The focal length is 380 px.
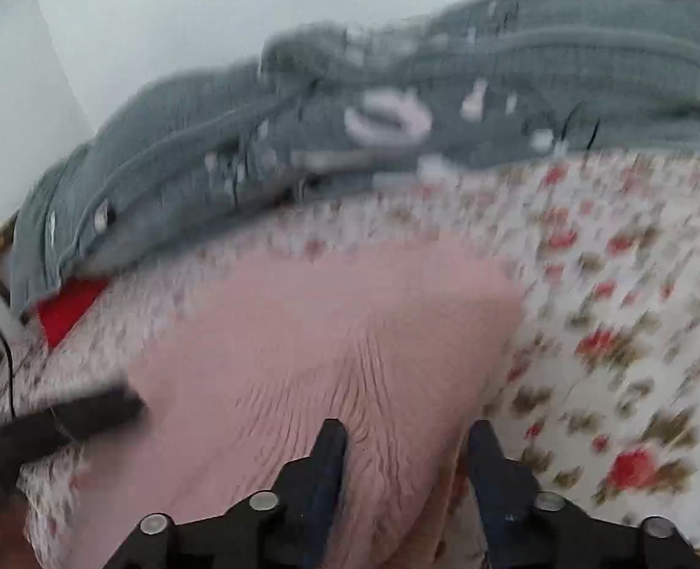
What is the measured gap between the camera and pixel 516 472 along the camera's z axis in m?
0.080

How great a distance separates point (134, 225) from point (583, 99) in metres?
0.665

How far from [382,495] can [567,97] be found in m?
0.382

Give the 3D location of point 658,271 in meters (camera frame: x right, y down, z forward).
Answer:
(0.183, -0.015, 0.172)

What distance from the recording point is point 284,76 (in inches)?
18.24

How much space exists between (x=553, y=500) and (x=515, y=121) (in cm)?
36.8

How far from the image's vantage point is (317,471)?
87mm

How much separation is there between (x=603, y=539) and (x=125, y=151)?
701 millimetres

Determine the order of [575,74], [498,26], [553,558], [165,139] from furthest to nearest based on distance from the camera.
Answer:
[165,139]
[498,26]
[575,74]
[553,558]

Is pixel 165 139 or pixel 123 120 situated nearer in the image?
pixel 165 139

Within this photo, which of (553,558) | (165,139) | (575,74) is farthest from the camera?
(165,139)

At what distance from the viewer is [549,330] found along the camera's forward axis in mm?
181

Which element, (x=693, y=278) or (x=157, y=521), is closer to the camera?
(x=157, y=521)

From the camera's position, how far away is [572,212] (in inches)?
10.27

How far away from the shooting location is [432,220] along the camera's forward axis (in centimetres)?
34.3

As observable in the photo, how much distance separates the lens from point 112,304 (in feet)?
2.189

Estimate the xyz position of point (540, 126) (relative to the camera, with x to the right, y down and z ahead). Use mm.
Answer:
(186, -170, 328)

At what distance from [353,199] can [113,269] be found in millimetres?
597

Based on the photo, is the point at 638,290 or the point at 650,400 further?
the point at 638,290

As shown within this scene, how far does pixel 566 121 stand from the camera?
0.313 m

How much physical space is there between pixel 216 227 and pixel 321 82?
274mm

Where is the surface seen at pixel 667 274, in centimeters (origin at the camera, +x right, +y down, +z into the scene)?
(18.6, -1.3, 16.6)

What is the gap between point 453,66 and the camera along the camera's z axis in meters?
0.344
